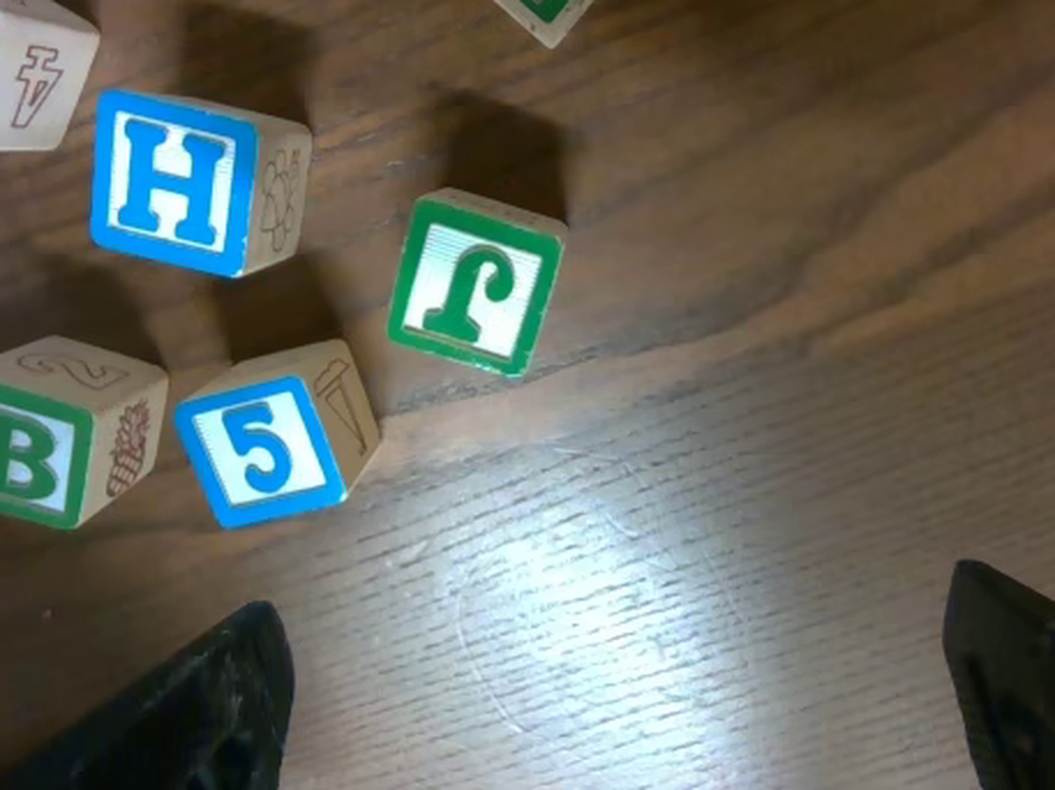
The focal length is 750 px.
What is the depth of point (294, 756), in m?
0.220
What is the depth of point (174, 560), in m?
0.200
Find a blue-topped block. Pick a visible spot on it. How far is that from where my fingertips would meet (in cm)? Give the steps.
Where the fingertips would meet: at (591, 646), depth: about 9.5 cm
Blue-topped block: at (201, 162), depth: about 14.1 cm
Ahead = object depth - fingertip depth = 14.1 - 9.5 = 4.6 cm
Right of the fingertips: about -7.4 cm
Down from the fingertips: about -7.4 cm
Straight-line distance = sqrt(ahead^2 + right^2 + down^2) = sqrt(4.6^2 + (-7.4)^2 + (-7.4)^2) = 11.4 cm
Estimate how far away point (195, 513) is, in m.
0.196
